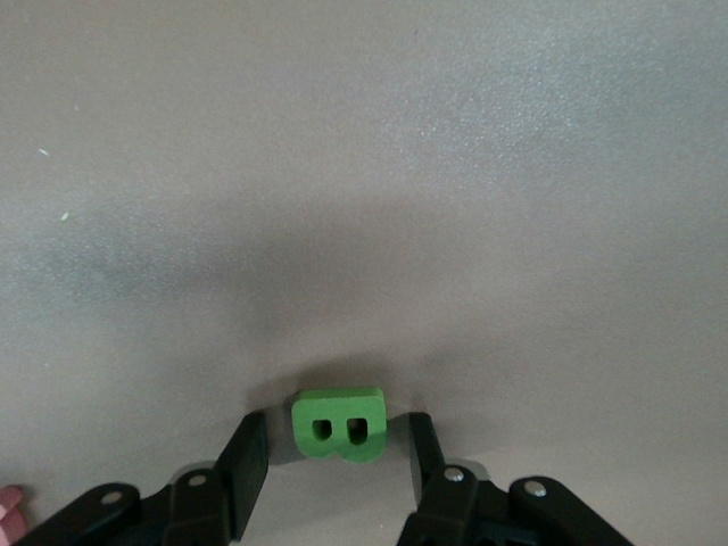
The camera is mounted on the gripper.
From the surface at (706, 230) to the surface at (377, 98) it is 11.4 cm.
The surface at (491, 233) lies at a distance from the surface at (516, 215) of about 1.0 cm.
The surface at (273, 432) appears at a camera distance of 15.5 cm.
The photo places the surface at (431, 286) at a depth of 14.4 cm.
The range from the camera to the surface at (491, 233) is 14.1 cm.
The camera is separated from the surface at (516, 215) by 14.0 cm.
